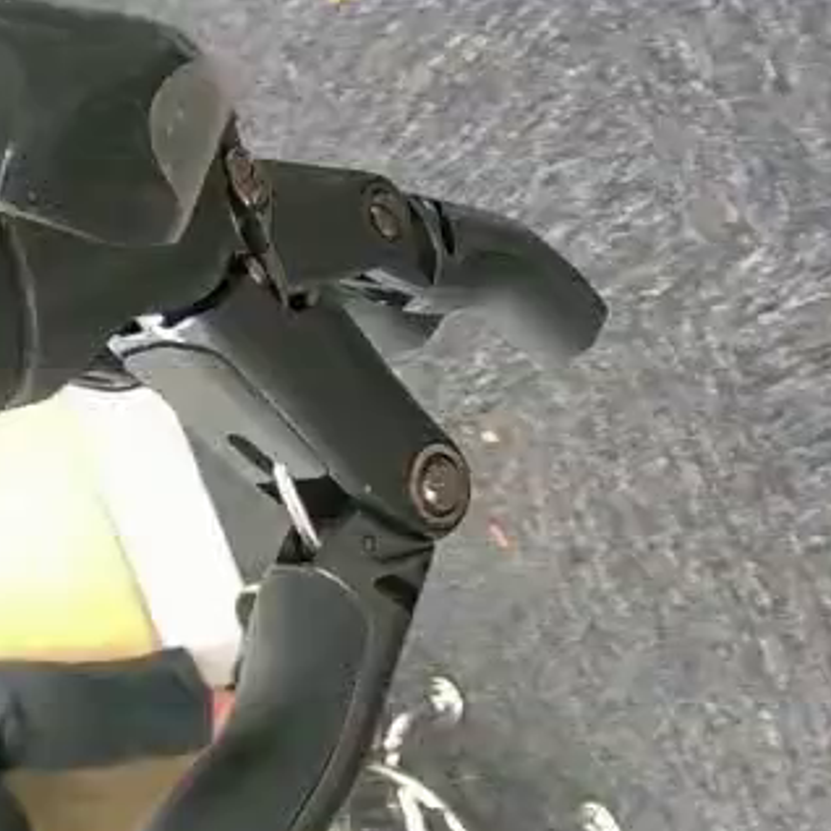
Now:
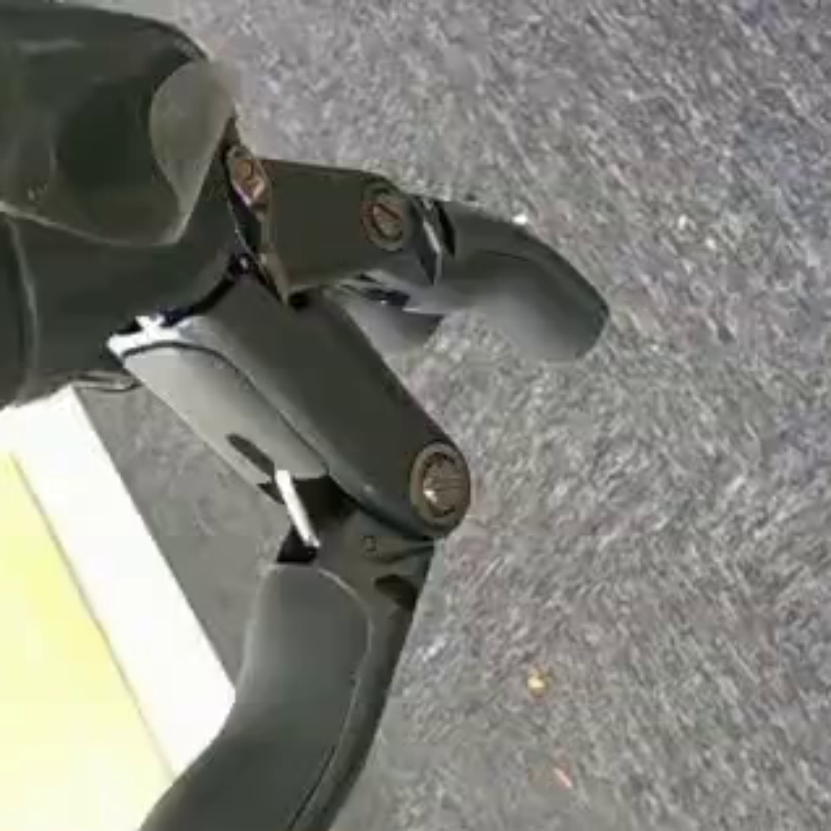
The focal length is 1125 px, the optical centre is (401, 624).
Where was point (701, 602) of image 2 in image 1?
[684, 381]
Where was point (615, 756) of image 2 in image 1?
[558, 524]
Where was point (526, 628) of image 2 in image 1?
[490, 377]
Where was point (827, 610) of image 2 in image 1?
[815, 414]
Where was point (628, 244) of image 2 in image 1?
out of view
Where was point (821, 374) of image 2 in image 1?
out of view
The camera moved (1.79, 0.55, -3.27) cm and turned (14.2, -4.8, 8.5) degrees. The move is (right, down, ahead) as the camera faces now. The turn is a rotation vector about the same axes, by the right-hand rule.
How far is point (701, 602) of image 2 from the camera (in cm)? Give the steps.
Same point in image 1: (684, 381)
Lens distortion: small
Without the rotation = (684, 381) rotated by (-14.2, 4.8, -8.5) degrees = (759, 615)
Shift in x = 759 - 701 = 58 px
Pixels from centre = 759 - 401 = 358 px
Depth = (focal length * move right - pixels from centre * move ahead) / shift = (1125 * 1.79 - 358 * (-3.27)) / 58 = (2013.75 - (-1170.66)) / 58 = 3184.41 / 58 = 54.9 cm
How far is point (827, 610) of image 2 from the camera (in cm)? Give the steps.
Same point in image 1: (815, 414)
Lens distortion: small
Without the rotation = (815, 414) rotated by (-14.2, 4.8, -8.5) degrees = (899, 626)
Shift in x = 899 - 827 = 72 px
Pixels from centre = 899 - 401 = 498 px
Depth = (focal length * move right - pixels from centre * move ahead) / shift = (1125 * 1.79 - 498 * (-3.27)) / 72 = (2013.75 - (-1628.46)) / 72 = 3642.21 / 72 = 50.6 cm
